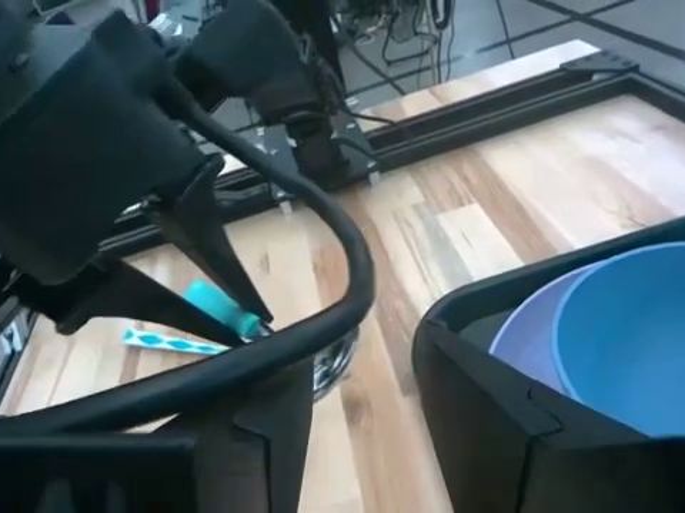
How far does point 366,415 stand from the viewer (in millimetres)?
329

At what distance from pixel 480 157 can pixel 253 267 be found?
27.9 cm

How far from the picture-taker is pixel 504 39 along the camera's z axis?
294.6cm

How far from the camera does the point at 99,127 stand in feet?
0.317

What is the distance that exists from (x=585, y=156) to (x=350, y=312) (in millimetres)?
482

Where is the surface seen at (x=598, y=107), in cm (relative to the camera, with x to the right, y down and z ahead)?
(29.3, -17.1, 54.2)

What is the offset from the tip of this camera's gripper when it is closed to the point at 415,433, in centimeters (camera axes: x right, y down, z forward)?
(4.3, 9.9, 20.0)

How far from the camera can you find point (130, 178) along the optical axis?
0.106m

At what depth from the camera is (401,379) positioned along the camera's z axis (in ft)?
1.124

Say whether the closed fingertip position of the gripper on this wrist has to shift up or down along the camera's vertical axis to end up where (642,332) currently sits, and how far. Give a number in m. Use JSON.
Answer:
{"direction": "down", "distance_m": 0.027}

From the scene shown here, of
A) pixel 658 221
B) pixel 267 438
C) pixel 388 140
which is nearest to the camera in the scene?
pixel 267 438

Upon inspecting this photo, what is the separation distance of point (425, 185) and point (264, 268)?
19.7 centimetres

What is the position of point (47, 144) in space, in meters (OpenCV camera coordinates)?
(-0.060, -0.023, 0.091)

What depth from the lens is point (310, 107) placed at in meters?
0.480

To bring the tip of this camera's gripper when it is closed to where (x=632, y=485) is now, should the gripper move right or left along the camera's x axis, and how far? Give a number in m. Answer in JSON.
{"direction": "right", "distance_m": 0.021}

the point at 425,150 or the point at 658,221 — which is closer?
the point at 658,221

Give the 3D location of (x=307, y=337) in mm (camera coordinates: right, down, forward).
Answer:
(-6, 14, 79)

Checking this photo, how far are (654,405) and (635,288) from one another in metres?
0.067

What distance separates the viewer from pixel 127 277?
6.17 inches

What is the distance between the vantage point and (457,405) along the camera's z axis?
3.20 inches

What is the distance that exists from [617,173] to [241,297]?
0.412m

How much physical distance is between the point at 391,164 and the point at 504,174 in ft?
0.416

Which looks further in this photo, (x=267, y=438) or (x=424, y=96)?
(x=424, y=96)

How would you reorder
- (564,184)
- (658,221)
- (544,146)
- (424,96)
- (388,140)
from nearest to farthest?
(658,221) < (564,184) < (544,146) < (388,140) < (424,96)

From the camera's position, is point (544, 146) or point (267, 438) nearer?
point (267, 438)

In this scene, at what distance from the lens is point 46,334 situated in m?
0.486

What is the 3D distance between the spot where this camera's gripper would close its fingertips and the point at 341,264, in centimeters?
34.2
